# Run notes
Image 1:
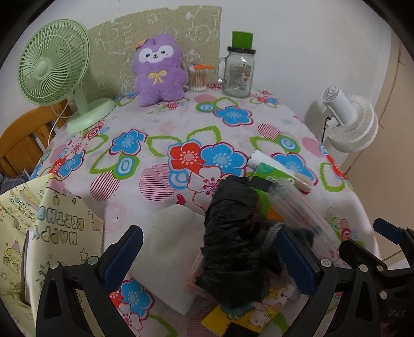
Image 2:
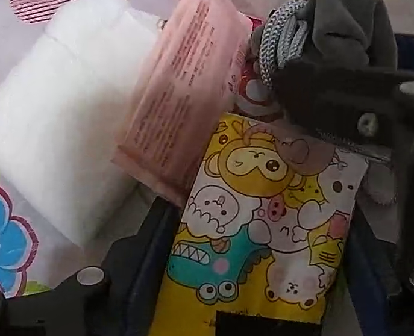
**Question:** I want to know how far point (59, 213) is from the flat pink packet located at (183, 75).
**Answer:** Straight line: 2.5 inches.

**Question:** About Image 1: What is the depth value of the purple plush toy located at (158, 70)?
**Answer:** About 11.8 inches.

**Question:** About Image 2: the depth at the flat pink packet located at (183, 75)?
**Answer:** Estimated at 5.0 inches.

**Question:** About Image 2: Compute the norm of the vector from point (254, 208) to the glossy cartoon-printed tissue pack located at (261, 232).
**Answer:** That's roughly 0.3 inches.

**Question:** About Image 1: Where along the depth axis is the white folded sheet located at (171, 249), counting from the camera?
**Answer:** 5.2 inches.

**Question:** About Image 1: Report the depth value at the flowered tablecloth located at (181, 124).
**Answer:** It's roughly 11.4 inches from the lens.

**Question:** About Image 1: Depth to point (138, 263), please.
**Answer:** About 4.8 inches from the camera.

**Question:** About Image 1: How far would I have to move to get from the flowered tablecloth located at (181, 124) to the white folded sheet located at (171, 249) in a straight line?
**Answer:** 9.1 inches or so.

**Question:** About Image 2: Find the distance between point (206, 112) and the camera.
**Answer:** 5.1 inches.

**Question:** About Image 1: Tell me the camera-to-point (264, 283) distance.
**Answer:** 3.7 inches.

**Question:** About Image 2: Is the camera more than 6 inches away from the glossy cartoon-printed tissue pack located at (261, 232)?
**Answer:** No

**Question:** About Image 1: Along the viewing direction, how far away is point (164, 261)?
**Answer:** About 4.8 inches from the camera.

